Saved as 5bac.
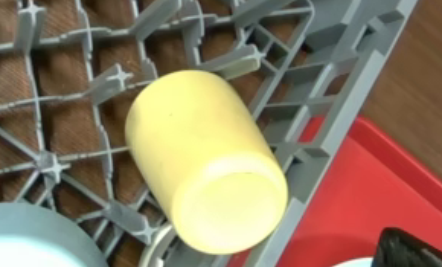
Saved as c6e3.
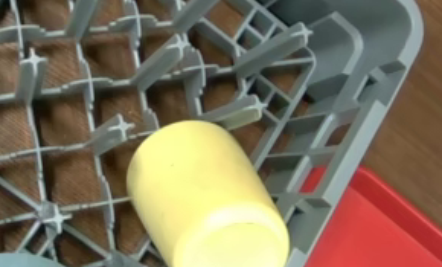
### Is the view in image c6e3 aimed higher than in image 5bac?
yes

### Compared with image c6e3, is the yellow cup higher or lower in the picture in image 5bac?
higher

